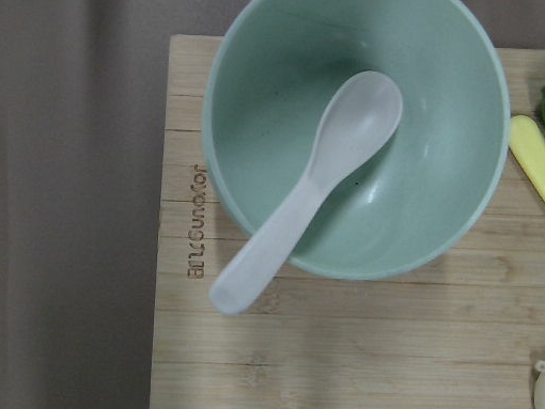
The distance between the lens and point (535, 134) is 31.8 cm.
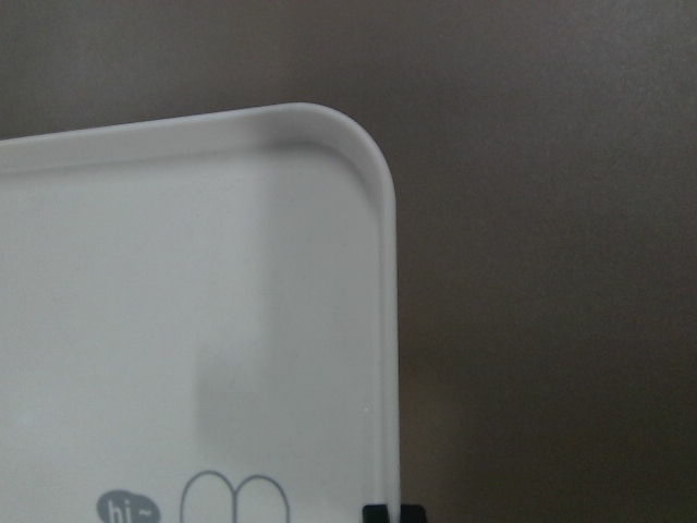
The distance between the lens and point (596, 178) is 22.5 cm.
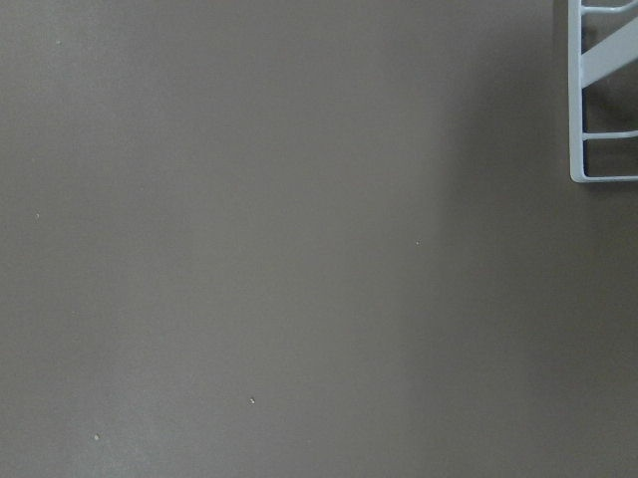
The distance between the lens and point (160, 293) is 30.9 cm.
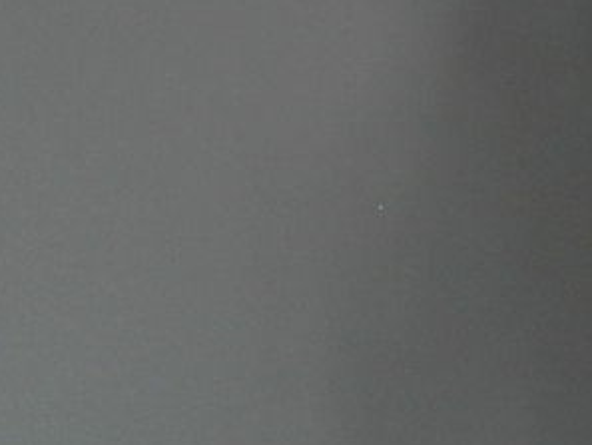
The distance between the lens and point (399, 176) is 34.8 cm.
